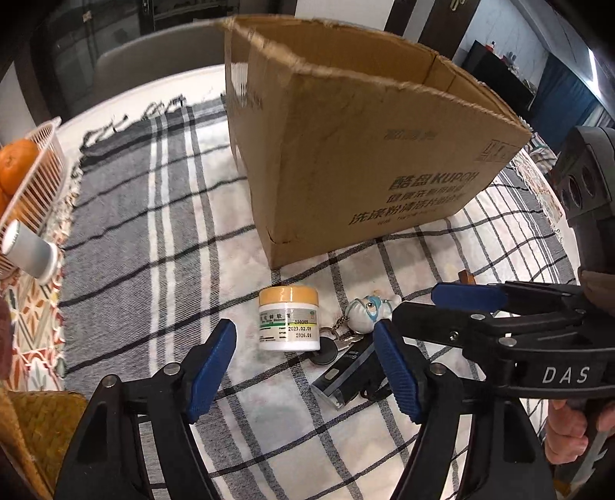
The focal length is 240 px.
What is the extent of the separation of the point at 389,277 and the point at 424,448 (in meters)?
0.17

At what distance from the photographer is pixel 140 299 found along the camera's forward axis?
0.16 metres

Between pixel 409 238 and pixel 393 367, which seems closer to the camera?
pixel 393 367

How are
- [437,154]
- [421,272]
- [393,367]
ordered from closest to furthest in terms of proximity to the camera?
[393,367] → [437,154] → [421,272]

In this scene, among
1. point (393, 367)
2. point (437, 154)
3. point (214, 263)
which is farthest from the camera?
point (214, 263)

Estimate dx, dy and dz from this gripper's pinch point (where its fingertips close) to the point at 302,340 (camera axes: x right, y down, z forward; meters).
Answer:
(-0.001, 0.011, 0.002)

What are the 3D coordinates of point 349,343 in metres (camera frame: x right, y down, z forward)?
(0.033, 0.061, 0.166)

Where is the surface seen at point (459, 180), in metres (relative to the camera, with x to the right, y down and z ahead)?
(0.120, -0.063, 0.148)

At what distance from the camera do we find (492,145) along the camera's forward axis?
0.11 m

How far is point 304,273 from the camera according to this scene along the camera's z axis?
0.19 m

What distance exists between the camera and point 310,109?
0.06 meters

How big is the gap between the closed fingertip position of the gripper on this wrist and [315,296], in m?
0.02

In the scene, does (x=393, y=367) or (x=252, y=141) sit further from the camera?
(x=252, y=141)

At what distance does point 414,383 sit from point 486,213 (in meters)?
0.33

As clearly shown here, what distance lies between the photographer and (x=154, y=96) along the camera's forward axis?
0.28 metres

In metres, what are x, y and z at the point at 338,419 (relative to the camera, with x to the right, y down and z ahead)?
(0.024, 0.117, 0.146)

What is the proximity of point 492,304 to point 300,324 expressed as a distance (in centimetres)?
13.1

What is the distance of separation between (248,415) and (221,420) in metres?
0.02

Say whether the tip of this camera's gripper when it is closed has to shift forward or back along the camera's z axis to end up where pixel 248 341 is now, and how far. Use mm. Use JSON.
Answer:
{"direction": "forward", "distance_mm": 31}

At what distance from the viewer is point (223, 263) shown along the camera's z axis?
181 mm

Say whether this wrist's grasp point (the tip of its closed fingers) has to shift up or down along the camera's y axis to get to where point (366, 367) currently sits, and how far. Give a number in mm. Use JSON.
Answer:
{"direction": "down", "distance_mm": 34}

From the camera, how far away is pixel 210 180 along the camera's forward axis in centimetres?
21.2

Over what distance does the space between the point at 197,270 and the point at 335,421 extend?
15.8 centimetres

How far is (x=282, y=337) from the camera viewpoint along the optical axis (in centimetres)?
13.1

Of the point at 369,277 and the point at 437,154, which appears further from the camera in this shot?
the point at 369,277

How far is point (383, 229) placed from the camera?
7.54 inches

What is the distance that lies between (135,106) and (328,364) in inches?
18.85
